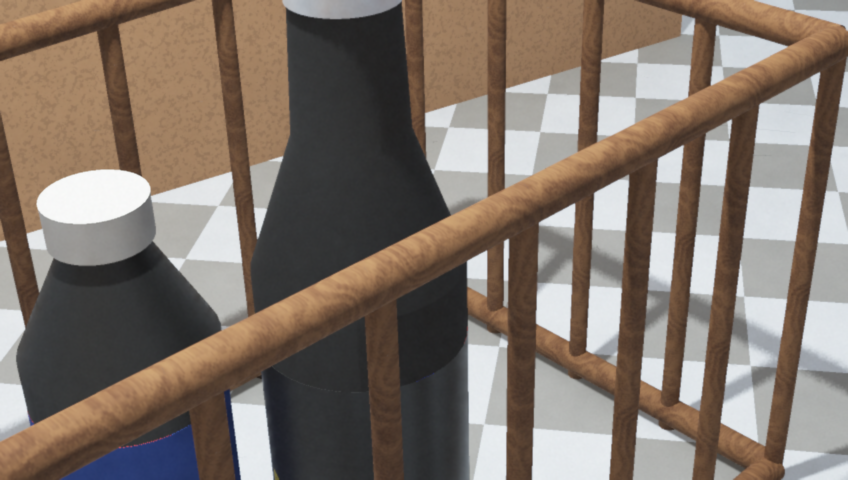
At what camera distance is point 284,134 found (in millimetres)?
705

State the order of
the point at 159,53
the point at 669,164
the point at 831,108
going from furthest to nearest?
the point at 669,164 > the point at 159,53 > the point at 831,108

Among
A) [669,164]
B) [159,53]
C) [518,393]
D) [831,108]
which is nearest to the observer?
[518,393]

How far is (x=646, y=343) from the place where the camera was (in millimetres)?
549

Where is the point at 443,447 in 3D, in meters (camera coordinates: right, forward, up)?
(0.006, 0.360, -0.059)

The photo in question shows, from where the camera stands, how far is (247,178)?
0.49m

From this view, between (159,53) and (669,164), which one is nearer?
(159,53)

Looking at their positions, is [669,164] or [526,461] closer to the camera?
[526,461]

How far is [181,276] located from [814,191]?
0.656 ft

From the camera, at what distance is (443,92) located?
29.73 inches

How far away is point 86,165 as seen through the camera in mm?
645

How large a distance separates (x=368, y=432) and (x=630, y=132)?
0.350 ft

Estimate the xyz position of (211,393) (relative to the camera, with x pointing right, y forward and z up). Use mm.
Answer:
(-41, 245, -30)

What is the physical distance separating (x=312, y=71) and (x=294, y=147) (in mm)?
25

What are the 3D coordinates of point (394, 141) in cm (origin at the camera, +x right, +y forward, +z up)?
(-0.7, 32.0, 2.5)

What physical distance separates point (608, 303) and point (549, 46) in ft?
0.85

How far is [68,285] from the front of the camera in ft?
1.13

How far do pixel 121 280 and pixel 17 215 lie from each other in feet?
0.32

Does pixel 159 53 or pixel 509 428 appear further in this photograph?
pixel 159 53

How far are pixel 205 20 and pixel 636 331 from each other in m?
0.37

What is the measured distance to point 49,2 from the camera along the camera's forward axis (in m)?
0.60

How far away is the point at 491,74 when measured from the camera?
495 millimetres

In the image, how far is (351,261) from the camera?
32.2 cm
